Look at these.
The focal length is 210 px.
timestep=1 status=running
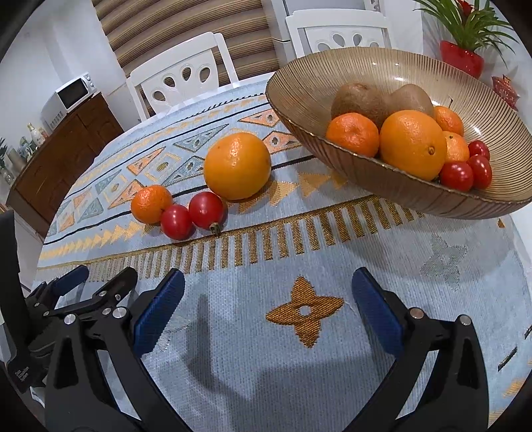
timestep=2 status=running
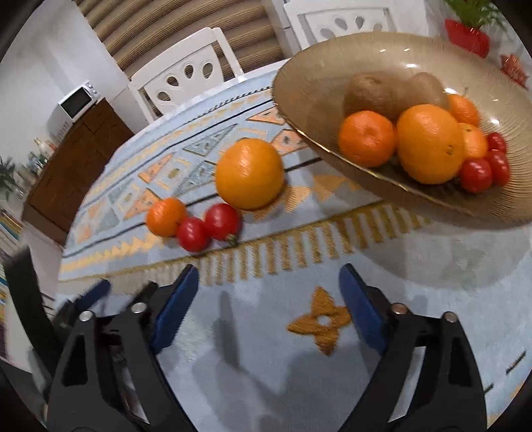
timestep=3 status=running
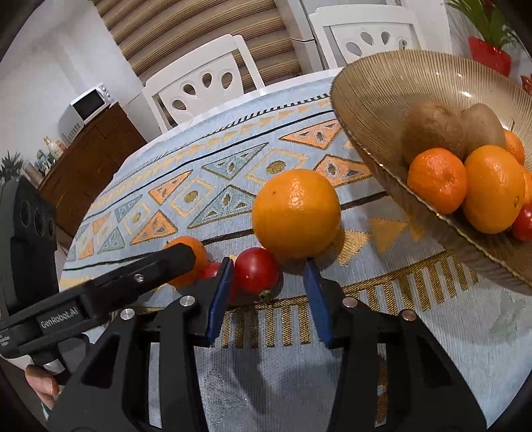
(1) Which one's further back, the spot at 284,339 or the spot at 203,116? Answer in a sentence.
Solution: The spot at 203,116 is further.
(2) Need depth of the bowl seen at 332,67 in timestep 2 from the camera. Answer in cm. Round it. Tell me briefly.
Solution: Depth: 18 centimeters.
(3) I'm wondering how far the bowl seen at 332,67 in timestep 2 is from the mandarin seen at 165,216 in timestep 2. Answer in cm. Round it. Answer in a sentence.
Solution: They're about 24 centimeters apart.
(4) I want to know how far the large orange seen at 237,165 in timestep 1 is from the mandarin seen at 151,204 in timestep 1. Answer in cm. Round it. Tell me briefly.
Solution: 9 centimeters or so.
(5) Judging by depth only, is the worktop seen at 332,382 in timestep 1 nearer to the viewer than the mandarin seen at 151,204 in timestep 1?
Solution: yes
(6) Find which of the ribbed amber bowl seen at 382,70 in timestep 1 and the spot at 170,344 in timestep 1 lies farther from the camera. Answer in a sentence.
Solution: The more distant is the ribbed amber bowl seen at 382,70 in timestep 1.
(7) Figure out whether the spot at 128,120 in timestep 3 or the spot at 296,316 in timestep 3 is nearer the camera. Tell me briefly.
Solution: The spot at 296,316 in timestep 3, it seems.
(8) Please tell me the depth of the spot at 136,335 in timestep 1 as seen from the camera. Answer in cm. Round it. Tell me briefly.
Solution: Roughly 6 centimeters.
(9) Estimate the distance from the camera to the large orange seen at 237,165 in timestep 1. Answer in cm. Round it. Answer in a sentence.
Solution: The depth is 14 centimeters.
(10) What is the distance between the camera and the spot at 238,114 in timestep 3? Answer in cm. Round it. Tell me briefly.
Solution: Close to 33 centimeters.
